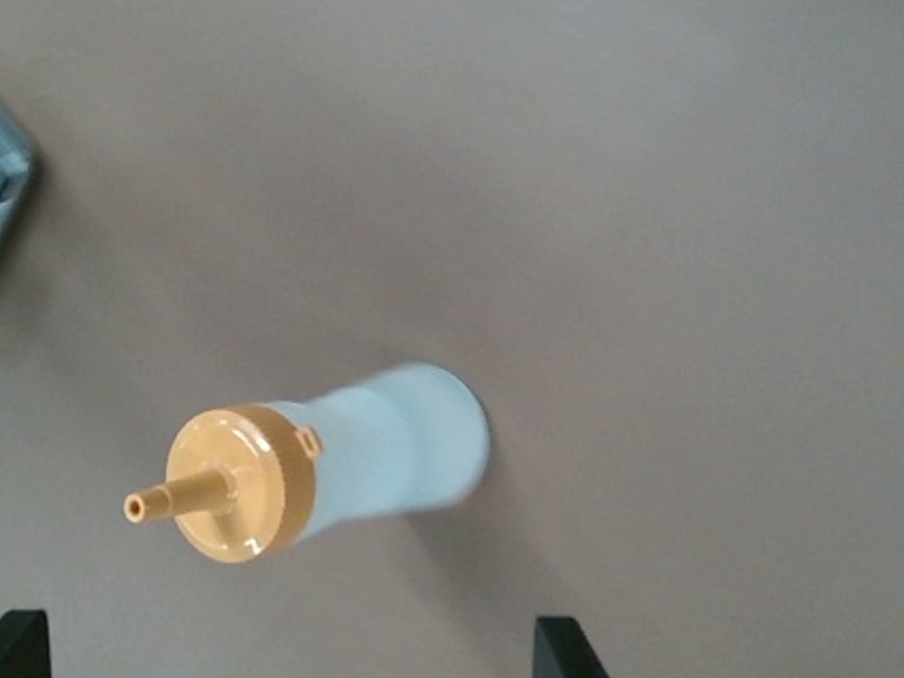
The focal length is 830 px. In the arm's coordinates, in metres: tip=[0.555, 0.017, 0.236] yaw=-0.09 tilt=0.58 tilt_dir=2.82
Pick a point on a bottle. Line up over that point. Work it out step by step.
Bottle: pixel (265, 476)
Going straight down, the gripper lands at: (611, 467)
Error right in the image ≈ -0.070 m
Error up in the image ≈ 0.014 m
Image right, in the arm's axes = (cos(yaw), sin(yaw)) = (cos(-0.09), sin(-0.09)) = (0.996, -0.090)
Image up, in the arm's axes = (-sin(yaw), cos(yaw)) = (0.090, 0.996)
Move = error right * image right + error up * image up = -0.070 * (0.996, -0.090) + 0.014 * (0.090, 0.996) = (-0.068, 0.020) m
Goal = tip + move = (0.555, 0.017) + (-0.068, 0.020) = (0.487, 0.037) m
Distance to move = sqrt((-0.068)^2 + 0.020^2) = 0.071 m
Already lined up (within 0.02 m)? 0.071 >= 0.02, so no
